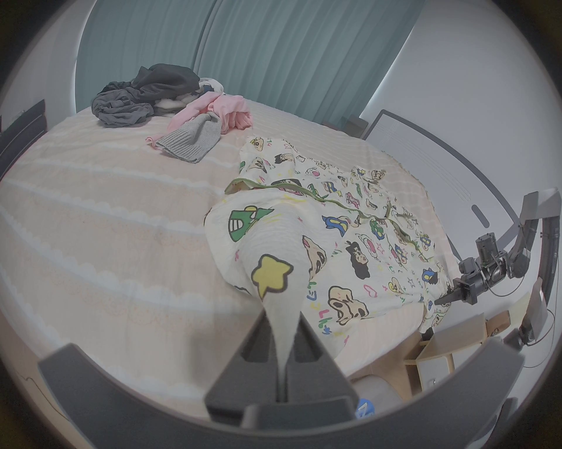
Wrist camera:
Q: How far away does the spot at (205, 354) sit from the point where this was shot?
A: roughly 9 cm
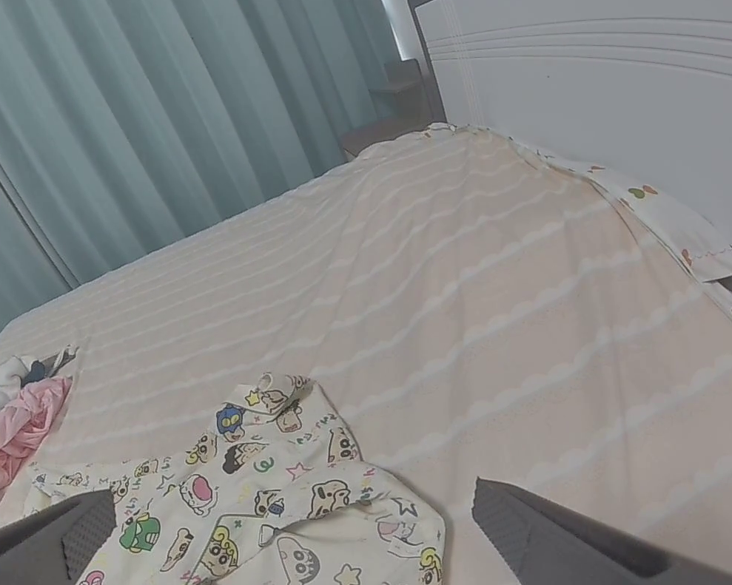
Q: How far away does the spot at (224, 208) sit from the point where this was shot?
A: roughly 152 cm
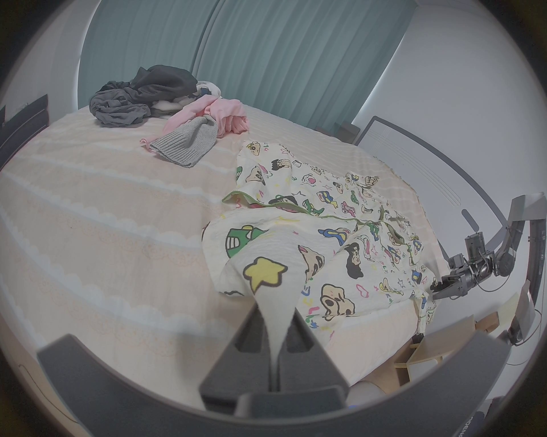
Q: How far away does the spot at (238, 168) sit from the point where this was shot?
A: roughly 26 cm
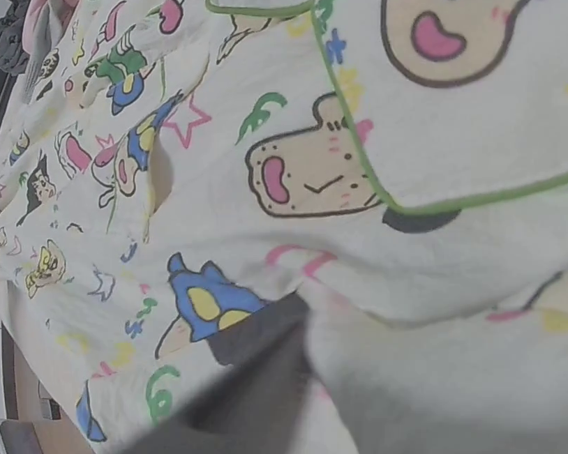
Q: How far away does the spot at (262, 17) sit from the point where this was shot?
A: roughly 10 cm
